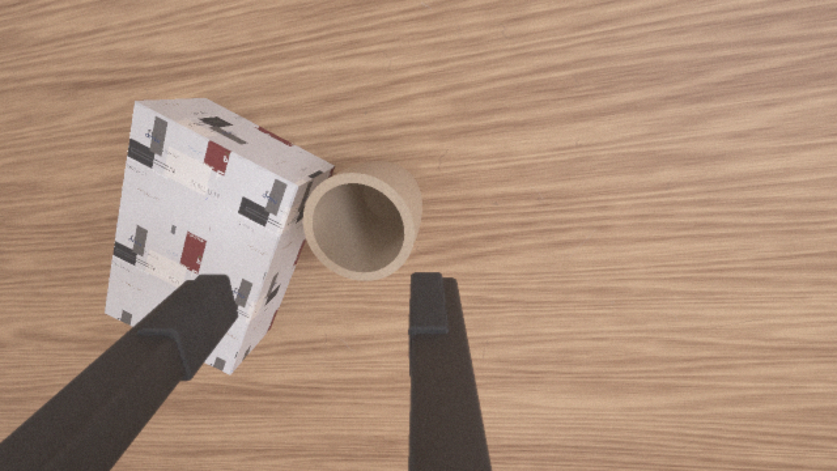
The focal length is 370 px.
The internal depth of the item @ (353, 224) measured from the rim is 5.2 cm.
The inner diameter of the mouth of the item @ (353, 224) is 3.8 cm.
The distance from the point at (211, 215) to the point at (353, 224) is 6.4 cm.
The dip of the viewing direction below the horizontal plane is 67 degrees.
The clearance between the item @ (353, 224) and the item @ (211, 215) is 0.9 cm.
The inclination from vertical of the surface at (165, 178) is 90 degrees.
